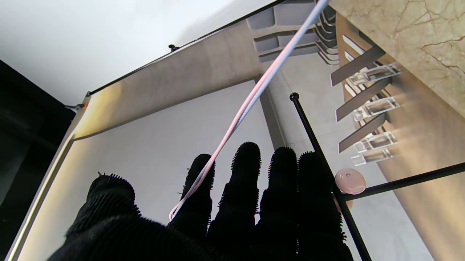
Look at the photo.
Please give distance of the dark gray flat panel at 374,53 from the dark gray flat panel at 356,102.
Estimated: 19.4 cm.

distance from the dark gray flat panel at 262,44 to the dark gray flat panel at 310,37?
roughly 17.1 cm

